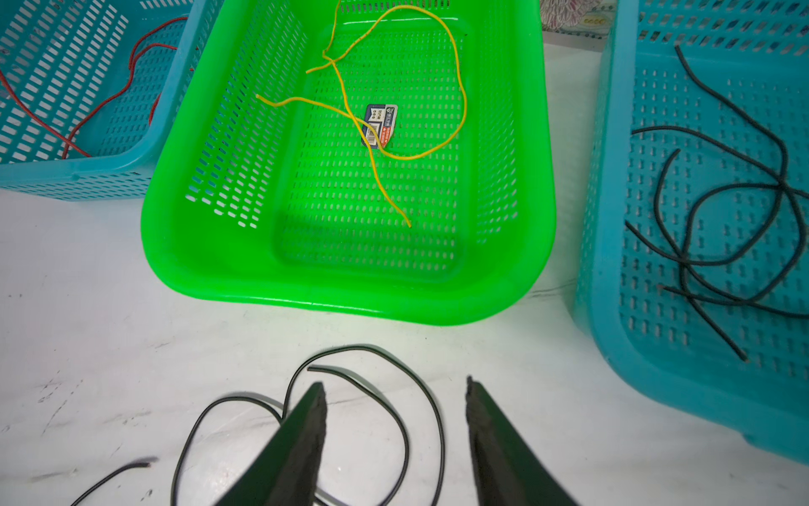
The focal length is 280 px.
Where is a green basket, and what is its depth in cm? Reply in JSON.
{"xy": [350, 302], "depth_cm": 15.6}
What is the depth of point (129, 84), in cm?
37.2
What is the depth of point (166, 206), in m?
0.191
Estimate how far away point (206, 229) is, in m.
0.215
